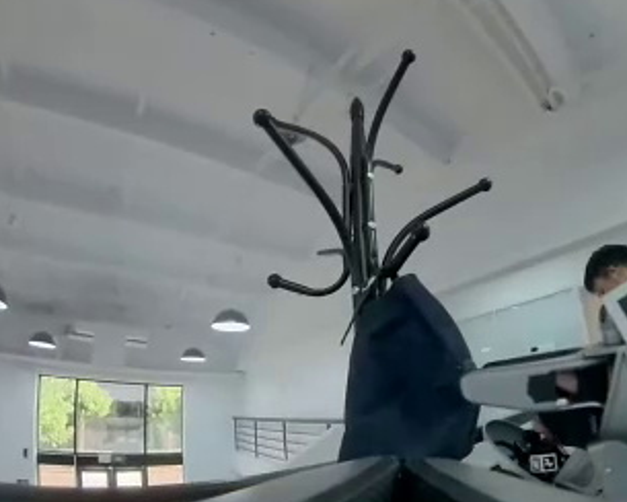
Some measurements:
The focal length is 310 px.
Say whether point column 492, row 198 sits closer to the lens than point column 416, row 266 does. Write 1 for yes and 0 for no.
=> 1
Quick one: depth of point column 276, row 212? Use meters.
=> about 4.57 meters
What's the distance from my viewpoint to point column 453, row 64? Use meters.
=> about 2.52 meters
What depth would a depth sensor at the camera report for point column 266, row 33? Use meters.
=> about 2.45 meters
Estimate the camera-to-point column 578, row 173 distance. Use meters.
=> about 2.21 meters
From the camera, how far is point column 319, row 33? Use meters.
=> about 2.45 meters
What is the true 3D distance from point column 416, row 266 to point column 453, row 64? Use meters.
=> about 2.17 meters
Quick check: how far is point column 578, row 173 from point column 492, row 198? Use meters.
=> about 0.91 meters
